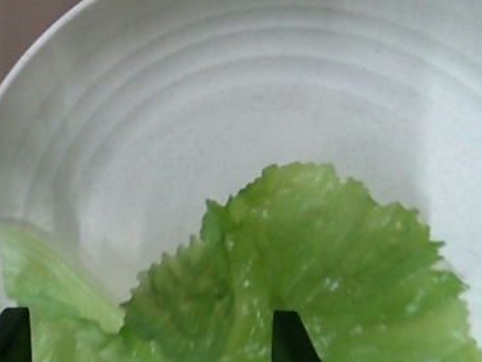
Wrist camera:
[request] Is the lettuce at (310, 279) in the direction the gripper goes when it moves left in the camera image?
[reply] no
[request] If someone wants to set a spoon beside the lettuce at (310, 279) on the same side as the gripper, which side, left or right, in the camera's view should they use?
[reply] left
